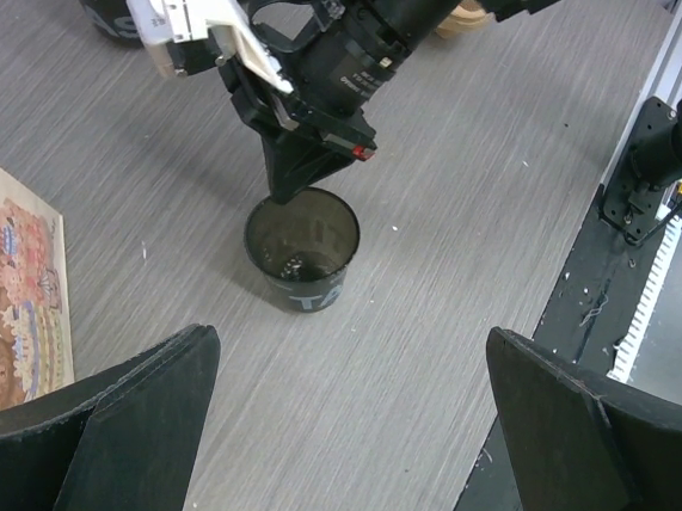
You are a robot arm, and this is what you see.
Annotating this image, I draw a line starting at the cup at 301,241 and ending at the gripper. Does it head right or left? Right
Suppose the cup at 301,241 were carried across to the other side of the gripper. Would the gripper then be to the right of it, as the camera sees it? No
